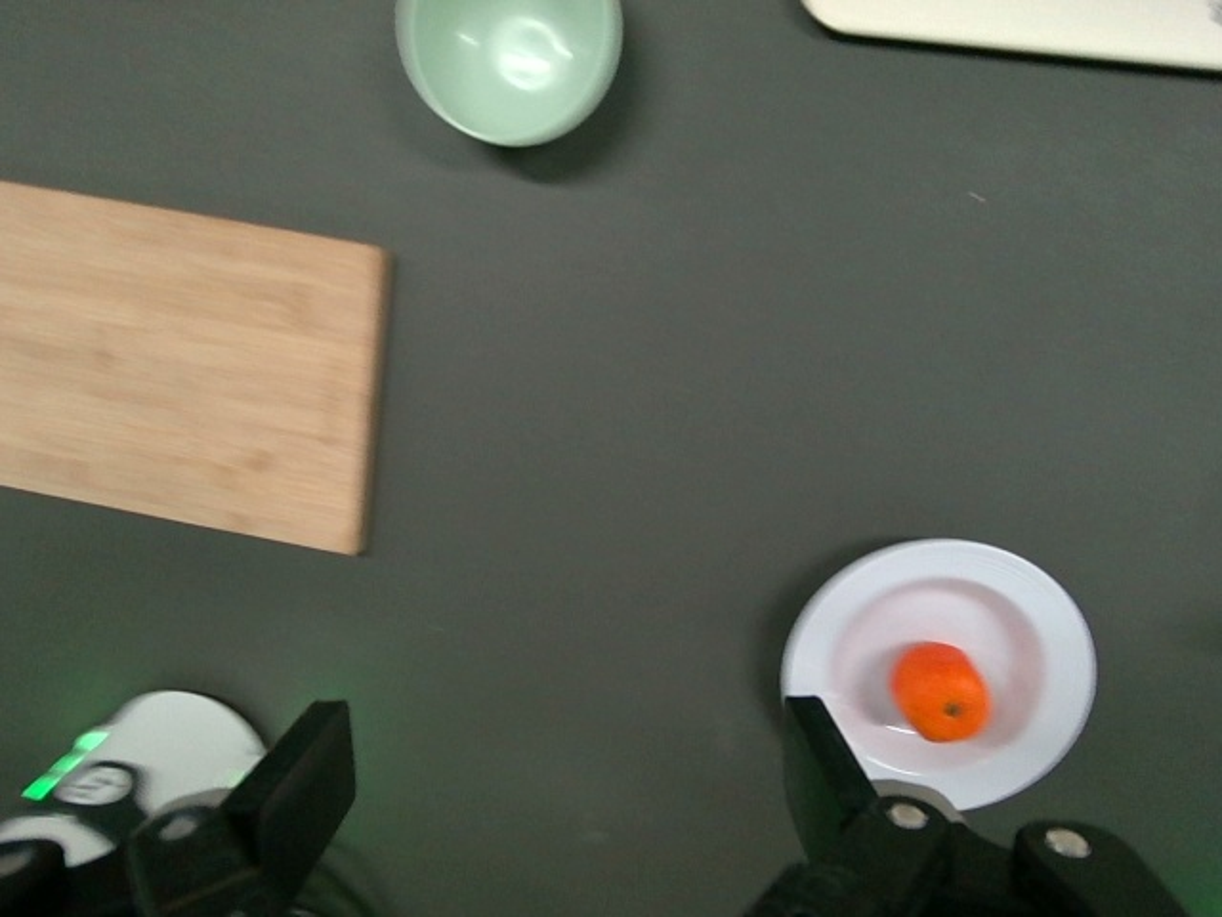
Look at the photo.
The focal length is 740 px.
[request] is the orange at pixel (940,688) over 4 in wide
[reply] no
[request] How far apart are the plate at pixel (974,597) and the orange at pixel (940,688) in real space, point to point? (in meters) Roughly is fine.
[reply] 0.07 m
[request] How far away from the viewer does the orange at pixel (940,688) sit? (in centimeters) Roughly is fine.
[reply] 52 cm
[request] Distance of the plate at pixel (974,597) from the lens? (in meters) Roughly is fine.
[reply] 0.54 m
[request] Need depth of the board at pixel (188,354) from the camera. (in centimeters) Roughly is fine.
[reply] 56 cm
